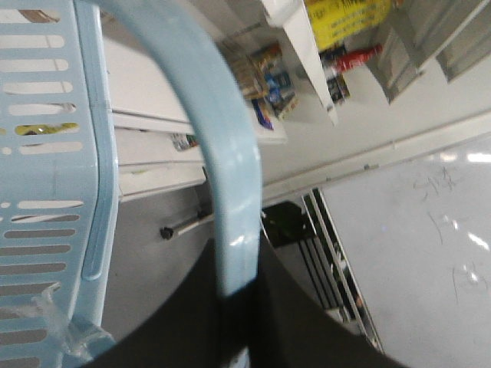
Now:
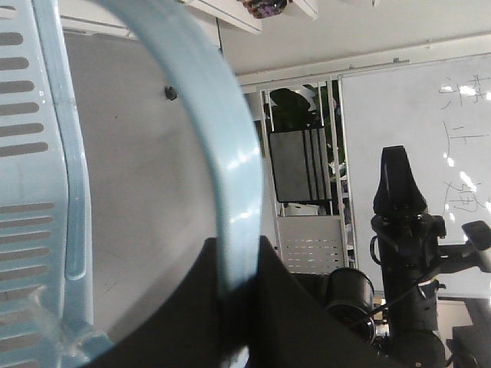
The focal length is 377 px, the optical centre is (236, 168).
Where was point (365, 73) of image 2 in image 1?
[342, 181]
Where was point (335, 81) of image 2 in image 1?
[317, 193]
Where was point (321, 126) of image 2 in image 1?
[315, 236]
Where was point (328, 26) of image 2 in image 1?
[299, 142]
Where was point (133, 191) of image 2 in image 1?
hidden
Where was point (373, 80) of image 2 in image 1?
[351, 185]
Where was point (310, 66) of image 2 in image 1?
[291, 178]
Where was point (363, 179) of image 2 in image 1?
[368, 281]
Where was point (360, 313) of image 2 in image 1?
out of view
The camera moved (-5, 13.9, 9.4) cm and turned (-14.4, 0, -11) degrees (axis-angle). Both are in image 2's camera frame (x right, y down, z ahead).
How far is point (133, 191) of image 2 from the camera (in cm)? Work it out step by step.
Match in image 1: hidden, so can't triangulate
Depth by eye ≈ 150.9 cm
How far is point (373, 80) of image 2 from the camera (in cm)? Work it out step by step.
Match in image 1: (351, 185)
Lens distortion: small
With the camera's turn undone = (351, 185) rotated by (14.4, 0, 11) degrees = (356, 112)
Parallax in y = 112 − 80 = 32 px
Pixels from centre = 112 − 168 = -56 px
Depth = (focal length × move down − pixels from centre × move ahead) / parallax = (377 × 13.9 − (-56) × 9.4) / 32 = (5240.3 − (-526.4)) / 32 = 5766.7 / 32 = 180.2 cm
